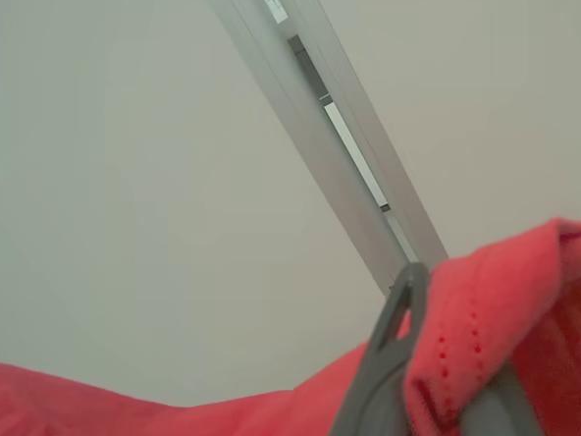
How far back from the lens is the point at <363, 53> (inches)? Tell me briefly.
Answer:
16 inches, roughly.
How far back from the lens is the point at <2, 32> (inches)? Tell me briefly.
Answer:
22 inches, roughly.
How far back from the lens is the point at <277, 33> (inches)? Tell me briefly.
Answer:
17 inches, roughly.
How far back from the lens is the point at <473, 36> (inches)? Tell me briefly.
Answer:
14 inches, roughly.
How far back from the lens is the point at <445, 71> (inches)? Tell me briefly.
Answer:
15 inches, roughly.
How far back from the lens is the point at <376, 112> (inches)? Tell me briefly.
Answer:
17 inches, roughly.
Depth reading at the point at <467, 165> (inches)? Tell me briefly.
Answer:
Looks like 16 inches.
